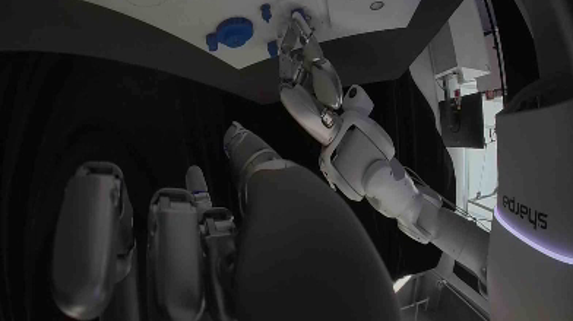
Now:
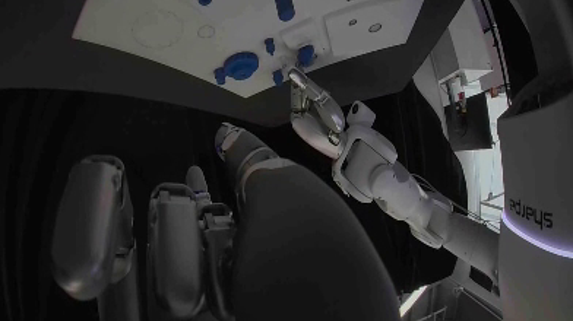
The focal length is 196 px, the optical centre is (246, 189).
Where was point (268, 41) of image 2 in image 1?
[264, 7]
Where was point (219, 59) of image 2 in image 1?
[212, 23]
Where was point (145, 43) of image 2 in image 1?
[134, 0]
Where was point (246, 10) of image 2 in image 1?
out of view
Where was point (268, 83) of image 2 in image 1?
[262, 55]
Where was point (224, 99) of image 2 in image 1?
[216, 69]
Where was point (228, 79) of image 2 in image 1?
[221, 46]
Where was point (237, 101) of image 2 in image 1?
[229, 72]
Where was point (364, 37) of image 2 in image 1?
[365, 14]
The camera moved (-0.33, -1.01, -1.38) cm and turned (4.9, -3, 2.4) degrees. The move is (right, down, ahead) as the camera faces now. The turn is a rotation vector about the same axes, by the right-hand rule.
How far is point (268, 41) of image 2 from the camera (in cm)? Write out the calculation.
Match in image 1: (264, 7)
Lens distortion: too large to triangulate
Depth ≈ 26.7 cm
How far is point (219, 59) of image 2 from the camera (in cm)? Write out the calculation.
Match in image 1: (212, 23)
Lens distortion: too large to triangulate
Depth ≈ 29.5 cm
